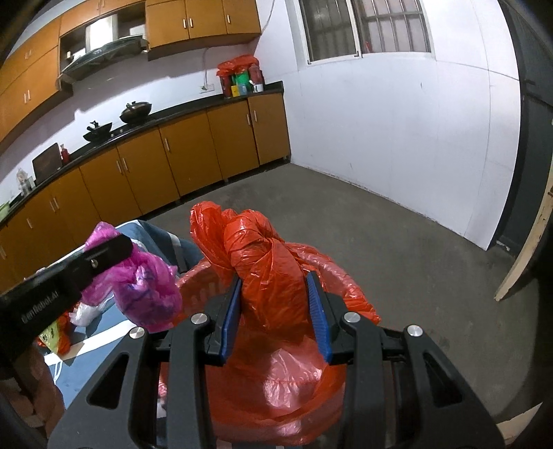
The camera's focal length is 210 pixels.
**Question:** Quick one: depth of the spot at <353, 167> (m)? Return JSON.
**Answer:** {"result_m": 1.480}

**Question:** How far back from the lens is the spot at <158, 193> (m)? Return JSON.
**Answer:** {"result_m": 1.575}

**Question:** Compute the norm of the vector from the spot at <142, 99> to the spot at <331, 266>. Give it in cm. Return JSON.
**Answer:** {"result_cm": 228.7}

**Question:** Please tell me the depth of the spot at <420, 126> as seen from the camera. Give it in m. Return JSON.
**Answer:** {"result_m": 0.881}

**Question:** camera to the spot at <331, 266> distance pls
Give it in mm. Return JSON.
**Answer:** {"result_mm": 283}

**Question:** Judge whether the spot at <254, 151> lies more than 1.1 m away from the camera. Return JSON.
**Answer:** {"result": true}

